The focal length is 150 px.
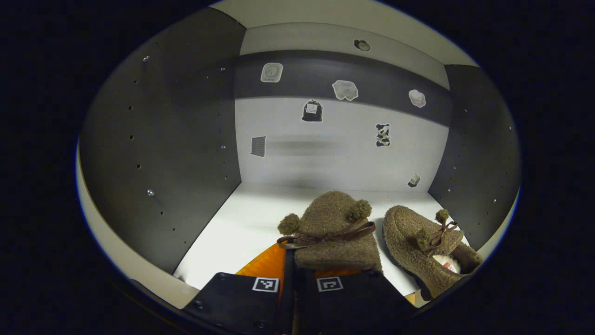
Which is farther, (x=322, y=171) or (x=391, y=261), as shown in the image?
(x=322, y=171)

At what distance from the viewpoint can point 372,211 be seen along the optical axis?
0.251m

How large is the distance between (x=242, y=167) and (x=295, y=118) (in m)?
0.173

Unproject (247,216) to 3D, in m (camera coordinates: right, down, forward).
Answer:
(-0.087, 0.090, 0.240)

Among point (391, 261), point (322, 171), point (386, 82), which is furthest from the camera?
point (322, 171)

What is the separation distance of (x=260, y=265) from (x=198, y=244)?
0.153 m

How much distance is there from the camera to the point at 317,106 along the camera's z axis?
23.8cm

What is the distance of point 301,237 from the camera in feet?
0.376

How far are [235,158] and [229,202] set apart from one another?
10.3cm

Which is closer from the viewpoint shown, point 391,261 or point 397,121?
point 391,261

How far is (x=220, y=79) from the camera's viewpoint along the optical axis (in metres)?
0.177

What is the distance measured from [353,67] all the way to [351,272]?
1.004ft

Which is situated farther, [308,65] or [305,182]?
[305,182]

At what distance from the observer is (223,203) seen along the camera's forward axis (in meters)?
0.259

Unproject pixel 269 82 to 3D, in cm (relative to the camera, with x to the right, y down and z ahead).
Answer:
(-5.0, -17.7, 21.6)

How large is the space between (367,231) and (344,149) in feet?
0.683

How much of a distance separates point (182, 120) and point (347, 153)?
285mm

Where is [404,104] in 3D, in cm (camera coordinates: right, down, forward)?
(20.7, -14.6, 20.7)

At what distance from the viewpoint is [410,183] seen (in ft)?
0.979

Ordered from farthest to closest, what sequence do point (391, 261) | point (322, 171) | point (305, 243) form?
point (322, 171), point (391, 261), point (305, 243)

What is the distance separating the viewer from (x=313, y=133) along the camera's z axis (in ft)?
0.884

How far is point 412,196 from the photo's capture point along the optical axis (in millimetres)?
289

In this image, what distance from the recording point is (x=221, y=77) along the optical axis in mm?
177
